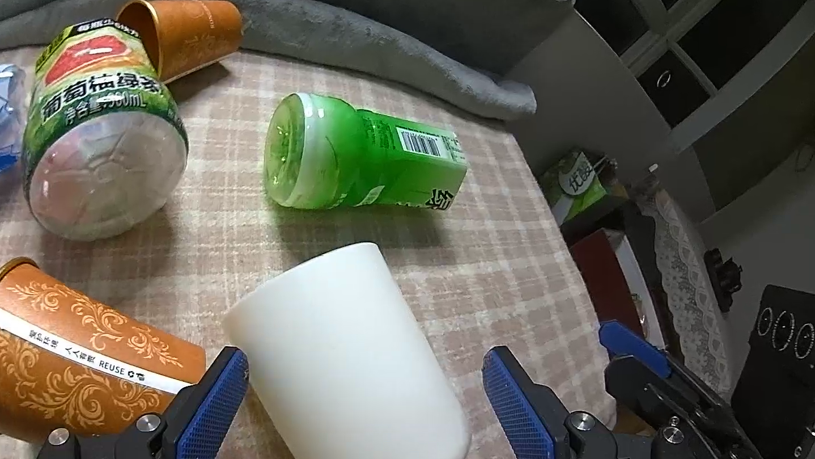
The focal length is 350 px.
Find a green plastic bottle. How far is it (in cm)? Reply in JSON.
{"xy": [331, 154], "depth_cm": 16.4}
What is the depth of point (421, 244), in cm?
24.3
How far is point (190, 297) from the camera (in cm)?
15.7
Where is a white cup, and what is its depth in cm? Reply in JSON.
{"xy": [349, 382], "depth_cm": 10.7}
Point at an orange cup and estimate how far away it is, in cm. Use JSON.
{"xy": [182, 34], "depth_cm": 16.3}
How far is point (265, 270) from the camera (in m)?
0.183
